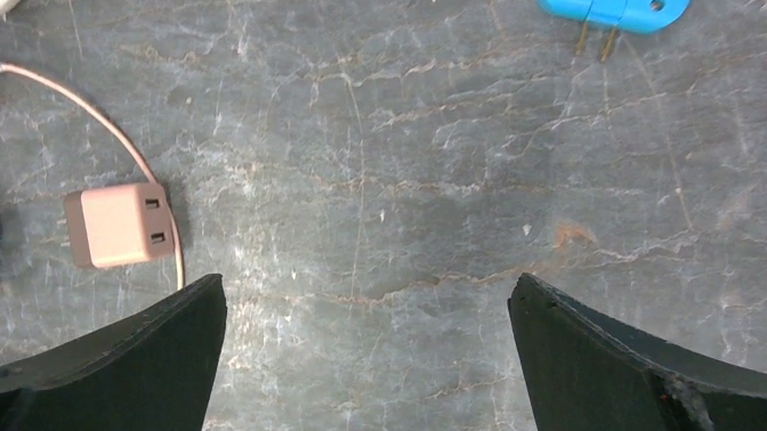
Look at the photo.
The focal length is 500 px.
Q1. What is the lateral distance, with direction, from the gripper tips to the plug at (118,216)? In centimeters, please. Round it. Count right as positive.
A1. -13

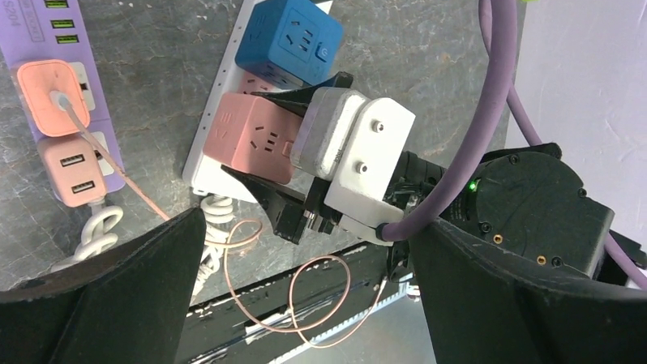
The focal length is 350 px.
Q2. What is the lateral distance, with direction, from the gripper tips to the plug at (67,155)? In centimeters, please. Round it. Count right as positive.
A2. -14

